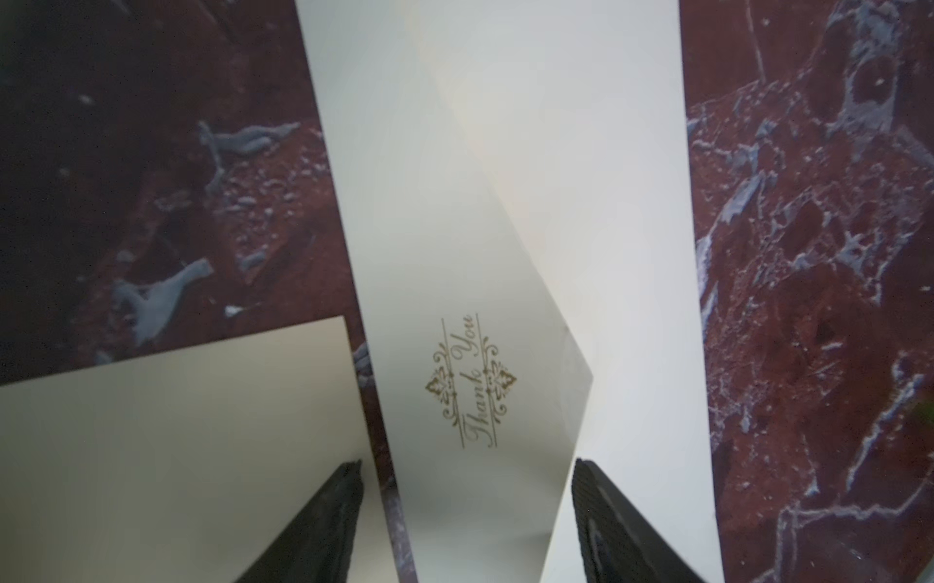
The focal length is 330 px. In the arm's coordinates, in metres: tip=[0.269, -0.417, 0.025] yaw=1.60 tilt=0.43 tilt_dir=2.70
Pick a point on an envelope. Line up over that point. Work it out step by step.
Envelope: pixel (455, 227)
Going straight down, the gripper lands at: (461, 462)
Error right in the picture ≈ -0.001 m
Error up in the picture ≈ 0.068 m
Picture right, in the arm's axes = (cos(yaw), sin(yaw)) = (cos(1.60), sin(1.60)) = (-0.029, 1.000)
Picture up, in the arm's axes = (-sin(yaw), cos(yaw)) = (-1.000, -0.029)
Move = error right × picture right + error up × picture up = -0.001 × (-0.029, 1.000) + 0.068 × (-1.000, -0.029) = (-0.068, -0.003) m
New position = tip + move = (0.269, -0.417) + (-0.068, -0.003) = (0.201, -0.420) m
Length of the move = √((-0.068)² + (-0.003)²) = 0.068 m
Lined up before the move (within 0.02 m)? 0.068 ≥ 0.02, so no
